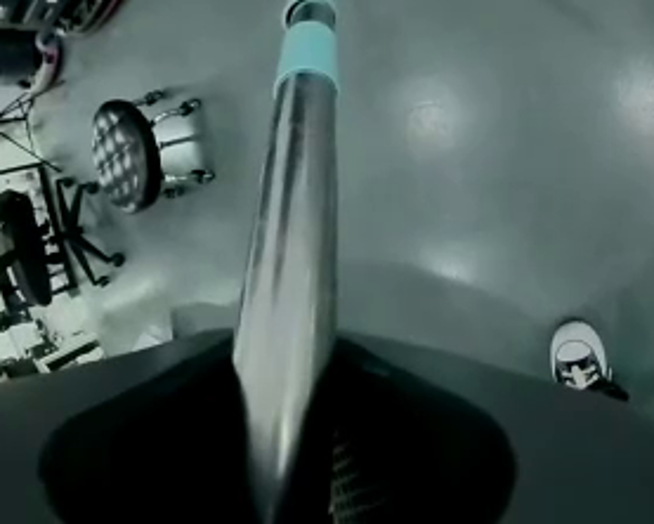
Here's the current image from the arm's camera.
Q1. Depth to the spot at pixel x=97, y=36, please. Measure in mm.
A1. 1062 millimetres

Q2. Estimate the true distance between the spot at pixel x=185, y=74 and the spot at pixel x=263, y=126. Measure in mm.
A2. 342 millimetres

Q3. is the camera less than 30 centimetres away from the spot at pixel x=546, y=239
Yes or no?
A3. No

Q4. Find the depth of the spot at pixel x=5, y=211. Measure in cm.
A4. 127.6 centimetres

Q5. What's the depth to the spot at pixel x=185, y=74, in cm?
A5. 89.1 centimetres

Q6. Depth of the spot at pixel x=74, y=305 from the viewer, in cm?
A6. 263.5 centimetres

